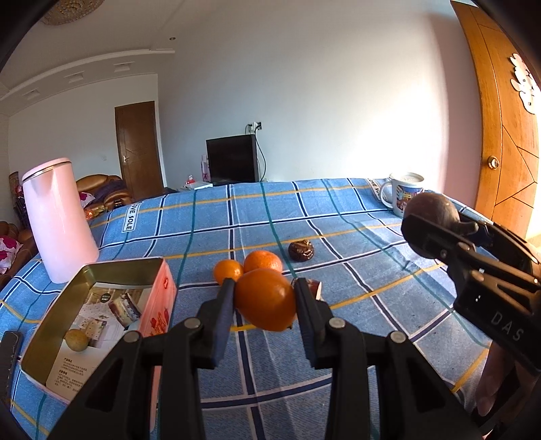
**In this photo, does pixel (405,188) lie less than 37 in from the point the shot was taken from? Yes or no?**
yes

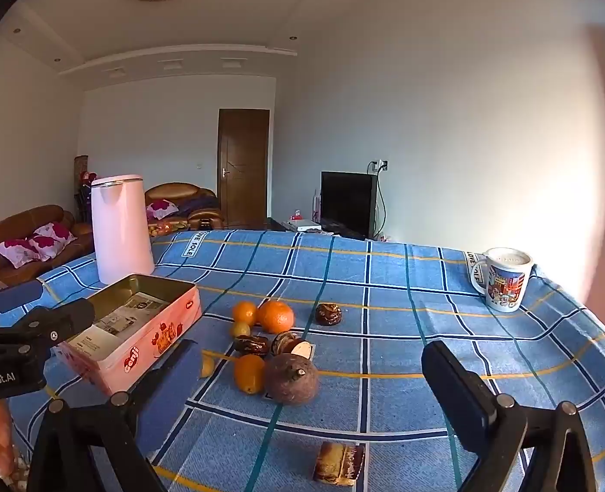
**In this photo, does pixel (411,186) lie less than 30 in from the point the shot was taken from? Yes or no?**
no

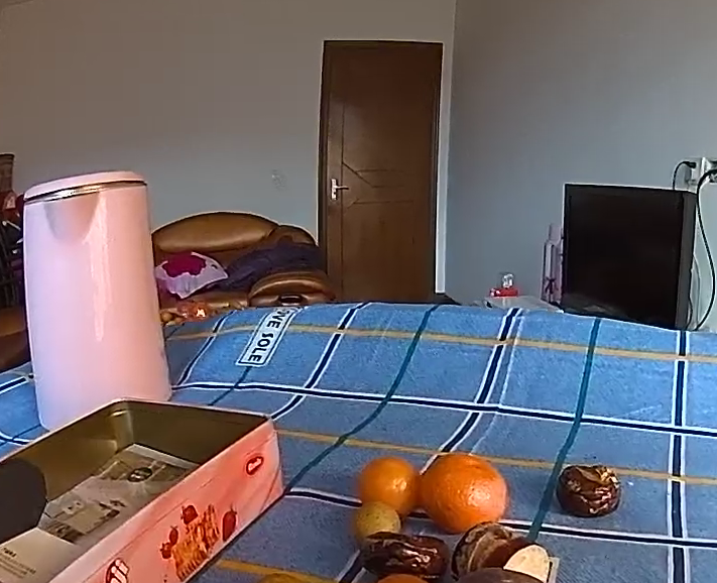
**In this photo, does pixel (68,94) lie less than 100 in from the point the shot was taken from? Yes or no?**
no

